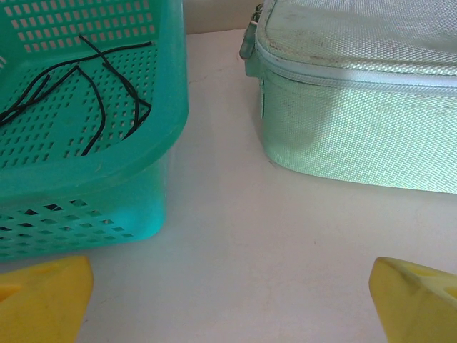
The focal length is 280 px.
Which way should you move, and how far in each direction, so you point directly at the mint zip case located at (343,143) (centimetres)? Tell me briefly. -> Just 6.8 centimetres right and 1.2 centimetres up.
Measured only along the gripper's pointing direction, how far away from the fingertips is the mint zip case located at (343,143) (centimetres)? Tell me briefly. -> Roughly 9.0 centimetres ahead of the tips.
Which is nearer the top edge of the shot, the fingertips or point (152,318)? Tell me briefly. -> The fingertips are nearer the top of the shot than point (152,318).
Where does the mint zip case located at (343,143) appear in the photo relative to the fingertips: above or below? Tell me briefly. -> In the photo, the mint zip case located at (343,143) is above the fingertips.
